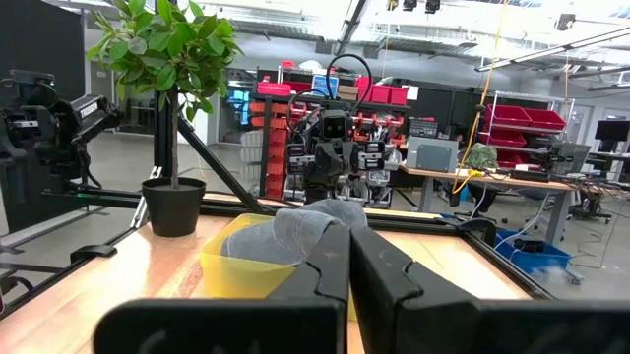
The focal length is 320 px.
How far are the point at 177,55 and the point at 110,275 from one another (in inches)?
13.17

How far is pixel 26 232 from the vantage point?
2.37 meters

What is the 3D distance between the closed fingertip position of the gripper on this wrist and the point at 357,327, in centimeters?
33.5

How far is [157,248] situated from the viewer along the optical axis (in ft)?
1.79

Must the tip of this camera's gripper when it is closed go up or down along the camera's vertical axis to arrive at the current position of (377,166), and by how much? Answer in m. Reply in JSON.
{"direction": "up", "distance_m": 0.041}

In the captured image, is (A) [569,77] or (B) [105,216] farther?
(A) [569,77]

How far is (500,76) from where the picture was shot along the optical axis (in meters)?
4.71

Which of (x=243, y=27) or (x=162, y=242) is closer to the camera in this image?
(x=162, y=242)

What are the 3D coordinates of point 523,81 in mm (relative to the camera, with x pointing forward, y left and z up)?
(4691, -3095, 1463)

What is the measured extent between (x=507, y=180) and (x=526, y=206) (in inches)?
71.83

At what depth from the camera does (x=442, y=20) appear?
405.2 cm

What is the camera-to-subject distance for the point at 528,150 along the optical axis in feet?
11.20

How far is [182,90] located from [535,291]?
2.210ft

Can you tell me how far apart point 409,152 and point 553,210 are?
1.37 m

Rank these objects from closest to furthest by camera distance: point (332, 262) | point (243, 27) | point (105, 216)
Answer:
point (332, 262), point (105, 216), point (243, 27)

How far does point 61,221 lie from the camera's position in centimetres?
263.1

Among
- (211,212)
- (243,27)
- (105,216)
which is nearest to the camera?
(211,212)

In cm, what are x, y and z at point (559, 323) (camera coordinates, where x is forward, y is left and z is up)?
(3.5, -2.7, -1.6)

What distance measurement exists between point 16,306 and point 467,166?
246.5 cm

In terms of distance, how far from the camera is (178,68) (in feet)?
1.60

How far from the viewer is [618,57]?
4318 mm

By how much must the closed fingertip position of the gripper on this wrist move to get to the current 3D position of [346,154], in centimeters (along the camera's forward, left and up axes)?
(43.6, -4.2, 5.9)

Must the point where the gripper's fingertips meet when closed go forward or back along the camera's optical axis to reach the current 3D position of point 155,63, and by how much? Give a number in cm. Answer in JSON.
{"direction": "forward", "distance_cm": 34.3}

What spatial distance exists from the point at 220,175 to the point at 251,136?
6.007ft

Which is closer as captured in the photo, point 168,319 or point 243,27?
point 168,319

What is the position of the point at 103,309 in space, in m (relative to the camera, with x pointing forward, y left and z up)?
(0.380, 0.259, -0.159)

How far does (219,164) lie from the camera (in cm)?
71.5
